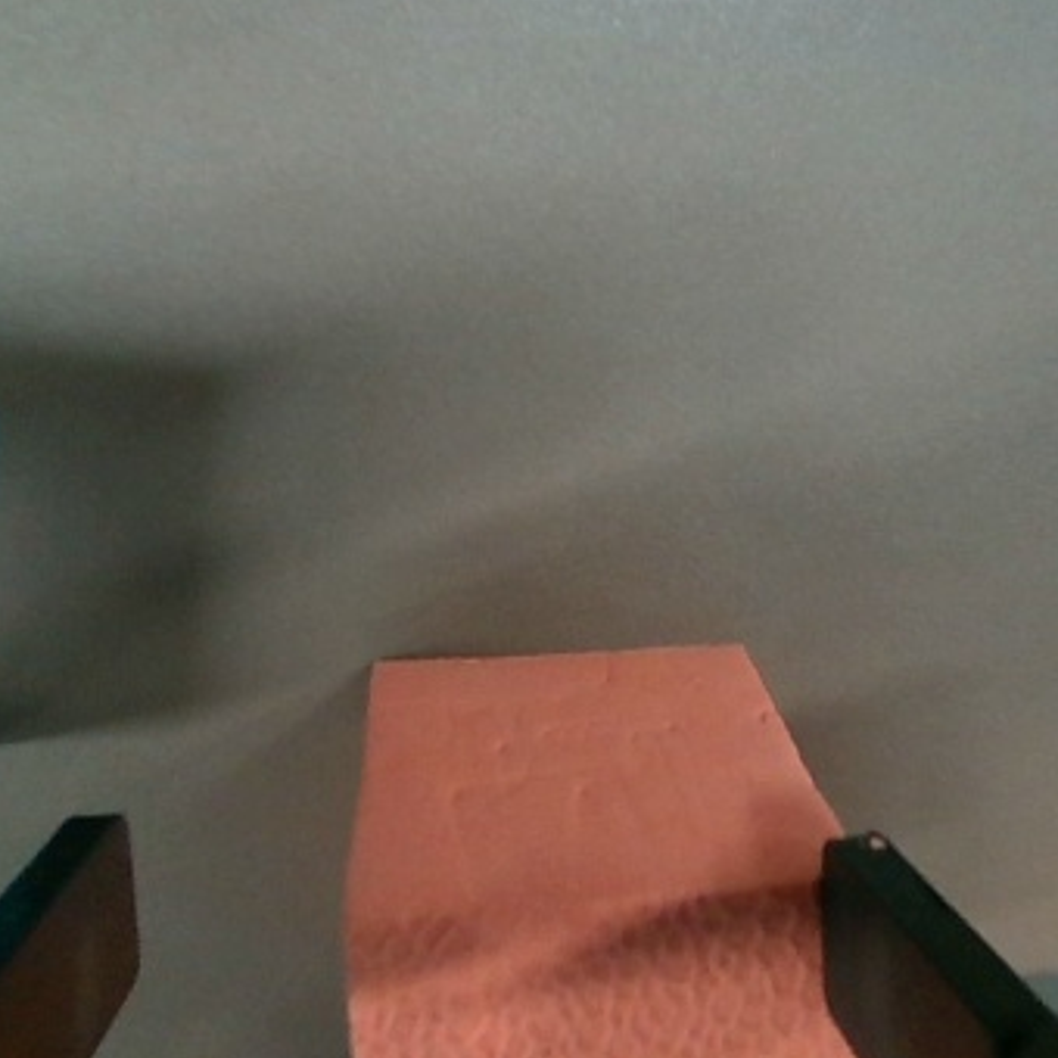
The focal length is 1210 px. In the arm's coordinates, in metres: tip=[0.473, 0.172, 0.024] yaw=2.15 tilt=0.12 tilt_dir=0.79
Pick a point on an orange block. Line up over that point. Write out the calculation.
Orange block: pixel (577, 866)
Where the gripper would land: (488, 826)
Offset right in the picture: about 0.011 m
Offset up in the picture: about 0.010 m (measured in the arm's xy plane; from this camera angle, the point appears below the landing spot)
Picture right, in the arm's axes = (cos(yaw), sin(yaw)) = (cos(2.15), sin(2.15)) = (-0.547, 0.837)
Picture up, in the arm's axes = (-sin(yaw), cos(yaw)) = (-0.837, -0.547)
Move = offset right * picture right + offset up * picture up = 0.011 * (-0.547, 0.837) + 0.010 * (-0.837, -0.547) = (-0.014, 0.004) m
New position = tip + move = (0.473, 0.172) + (-0.014, 0.004) = (0.459, 0.176) m
Length of the move = sqrt((-0.014)^2 + 0.004^2) = 0.015 m
Lined up already (within 0.02 m)? 0.015 < 0.02, so yes
